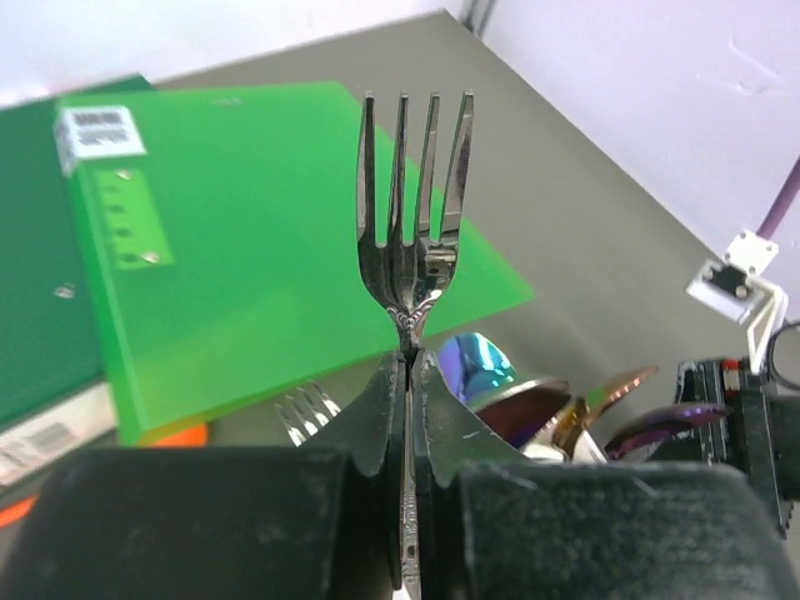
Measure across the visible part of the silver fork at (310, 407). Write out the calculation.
True size ≈ 3.6 cm
Endpoints: (284, 426), (328, 395)
Size in pixels = √((328 − 284)² + (426 − 395)²) = 54 px
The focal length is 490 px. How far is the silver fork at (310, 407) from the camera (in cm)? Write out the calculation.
Distance = focal length × true size ÷ size in pixels = 490 × 3.6 ÷ 54 = 32.7 cm
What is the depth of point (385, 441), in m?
0.081
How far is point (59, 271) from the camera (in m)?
0.287
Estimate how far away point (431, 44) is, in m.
0.588
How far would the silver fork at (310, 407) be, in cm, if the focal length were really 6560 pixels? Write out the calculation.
Distance = focal length × true size ÷ size in pixels = 6560 × 3.6 ÷ 54 = 437.3 cm
